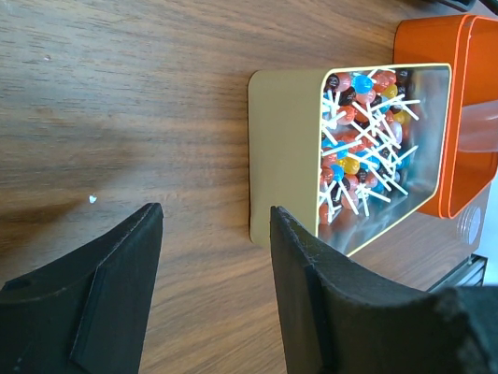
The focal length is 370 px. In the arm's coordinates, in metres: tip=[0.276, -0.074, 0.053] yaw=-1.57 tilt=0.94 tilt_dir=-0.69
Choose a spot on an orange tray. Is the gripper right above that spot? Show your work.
Orange tray: pixel (477, 44)
Where the gripper would land: (158, 189)
Gap right in the picture ≈ 0.430 m
Gap up in the picture ≈ 0.106 m
Picture right, in the arm's axes = (cos(yaw), sin(yaw)) = (cos(-1.57), sin(-1.57)) = (0.001, -1.000)
Picture up, in the arm's axes = (-sin(yaw), cos(yaw)) = (1.000, 0.001)
Move = gap right * picture right + gap up * picture up = 0.430 * (0.001, -1.000) + 0.106 * (1.000, 0.001) = (0.106, -0.430) m
New position = tip + move = (0.276, -0.074) + (0.106, -0.430) = (0.382, -0.504) m
Distance to move = sqrt(0.106^2 + (-0.430)^2) = 0.443 m
Lined up (within 0.02 m)? 0.443 >= 0.02, so no
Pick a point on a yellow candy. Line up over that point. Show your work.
Yellow candy: pixel (351, 167)
Where the gripper would land: (158, 189)
Gap right in the picture ≈ 0.164 m
Gap up in the picture ≈ -0.010 m (as if seen from straight overhead; perspective puts the point's pixel above the landing spot)
Picture right, in the arm's axes = (cos(yaw), sin(yaw)) = (cos(-1.57), sin(-1.57)) = (0.001, -1.000)
Picture up, in the arm's axes = (-sin(yaw), cos(yaw)) = (1.000, 0.001)
Move = gap right * picture right + gap up * picture up = 0.164 * (0.001, -1.000) + (-0.010) * (1.000, 0.001) = (-0.010, -0.164) m
New position = tip + move = (0.276, -0.074) + (-0.010, -0.164) = (0.266, -0.238) m
Distance to move = sqrt((-0.010)^2 + (-0.164)^2) = 0.164 m
Already lined up (within 0.02 m)? 0.164 >= 0.02, so no
